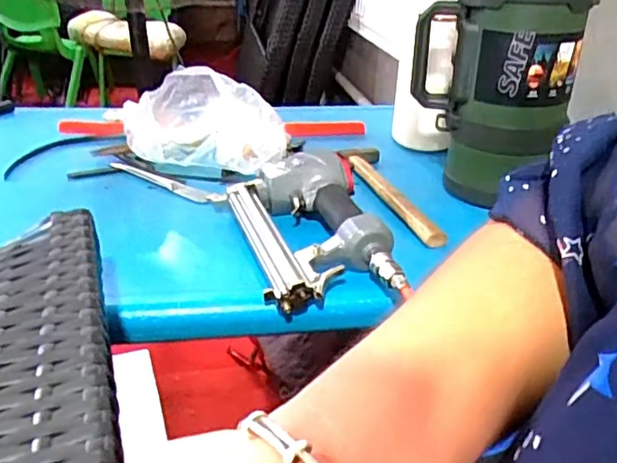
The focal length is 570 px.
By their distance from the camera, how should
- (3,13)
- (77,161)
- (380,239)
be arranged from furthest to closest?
(3,13) → (77,161) → (380,239)

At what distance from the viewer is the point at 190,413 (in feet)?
3.550

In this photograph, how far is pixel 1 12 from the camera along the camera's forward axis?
2514 millimetres

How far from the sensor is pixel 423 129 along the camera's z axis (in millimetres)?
880

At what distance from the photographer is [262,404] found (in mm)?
1166

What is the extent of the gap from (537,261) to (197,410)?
3.093 ft

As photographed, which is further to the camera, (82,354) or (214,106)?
(214,106)

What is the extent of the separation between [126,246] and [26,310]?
0.796ft

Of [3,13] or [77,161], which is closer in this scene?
[77,161]

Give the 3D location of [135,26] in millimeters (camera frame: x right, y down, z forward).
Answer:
(-375, -446, 1254)

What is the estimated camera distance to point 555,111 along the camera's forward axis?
67.4 centimetres

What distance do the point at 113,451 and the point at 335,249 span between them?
12.70 inches

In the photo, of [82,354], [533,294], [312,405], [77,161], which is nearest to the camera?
[312,405]

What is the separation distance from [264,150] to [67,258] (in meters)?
0.413

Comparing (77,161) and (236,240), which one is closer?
(236,240)

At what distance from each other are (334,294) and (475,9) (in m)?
0.373

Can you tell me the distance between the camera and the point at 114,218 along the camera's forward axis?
2.219ft

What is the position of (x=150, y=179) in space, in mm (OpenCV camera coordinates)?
(-213, -71, 779)

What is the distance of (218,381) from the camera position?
3.757ft

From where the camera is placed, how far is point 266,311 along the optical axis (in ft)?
1.782

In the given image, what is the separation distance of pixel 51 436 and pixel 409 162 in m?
0.700

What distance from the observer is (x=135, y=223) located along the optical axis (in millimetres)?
672

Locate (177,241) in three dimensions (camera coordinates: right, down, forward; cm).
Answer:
(-14.7, 1.1, 64.8)
